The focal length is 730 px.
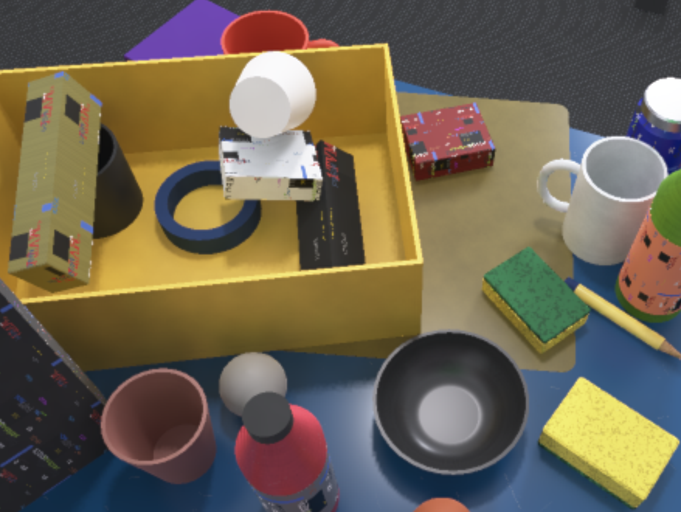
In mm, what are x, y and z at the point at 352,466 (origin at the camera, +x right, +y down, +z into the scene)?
(11, 180, 620)

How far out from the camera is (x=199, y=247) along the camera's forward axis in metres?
0.744

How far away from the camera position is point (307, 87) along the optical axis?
69.6cm

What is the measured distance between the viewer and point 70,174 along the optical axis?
668 mm

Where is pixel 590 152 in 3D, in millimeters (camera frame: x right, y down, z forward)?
(234, -97, 673)

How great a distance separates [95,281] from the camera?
745mm

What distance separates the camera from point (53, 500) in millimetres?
627

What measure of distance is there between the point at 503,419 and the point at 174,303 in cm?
29.1

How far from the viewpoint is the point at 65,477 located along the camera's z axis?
63.4 centimetres

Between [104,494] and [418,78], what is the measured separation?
1.714 meters

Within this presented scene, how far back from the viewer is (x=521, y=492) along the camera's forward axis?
59.3 centimetres

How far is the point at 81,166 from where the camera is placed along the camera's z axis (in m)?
0.684

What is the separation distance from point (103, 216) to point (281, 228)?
169 millimetres

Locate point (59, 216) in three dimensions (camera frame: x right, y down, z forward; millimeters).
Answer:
(-226, -31, 642)

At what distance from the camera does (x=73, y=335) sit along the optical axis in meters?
0.640
